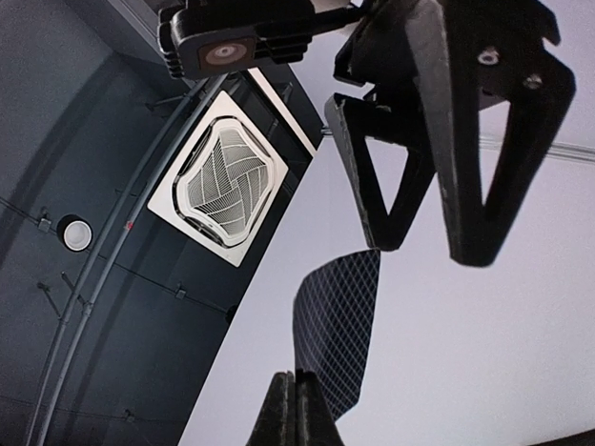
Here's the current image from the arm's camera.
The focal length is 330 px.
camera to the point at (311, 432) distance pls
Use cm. 6 centimeters.
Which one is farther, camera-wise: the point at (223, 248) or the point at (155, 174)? The point at (223, 248).
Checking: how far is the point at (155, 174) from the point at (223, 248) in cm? 74 centimeters.
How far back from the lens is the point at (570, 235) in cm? 55 centimeters.
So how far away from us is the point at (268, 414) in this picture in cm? 7 centimeters.
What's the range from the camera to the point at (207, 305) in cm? 292 centimeters.
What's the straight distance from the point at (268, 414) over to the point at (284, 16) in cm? 12 centimeters.
